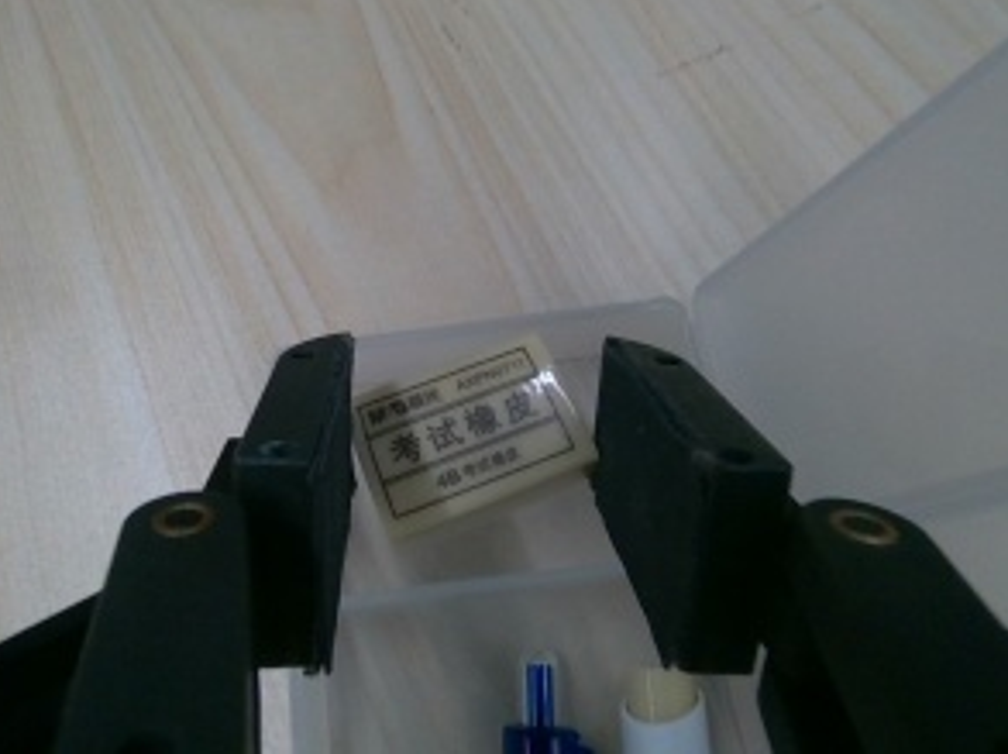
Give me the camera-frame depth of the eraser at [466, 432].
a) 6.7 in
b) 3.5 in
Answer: b
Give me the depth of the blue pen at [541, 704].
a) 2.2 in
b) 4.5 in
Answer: b
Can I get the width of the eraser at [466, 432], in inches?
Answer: 0.6 in.
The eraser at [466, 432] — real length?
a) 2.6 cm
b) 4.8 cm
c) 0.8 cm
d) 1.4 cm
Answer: a
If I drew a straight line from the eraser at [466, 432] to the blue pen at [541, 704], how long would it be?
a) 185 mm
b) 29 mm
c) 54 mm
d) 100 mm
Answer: c
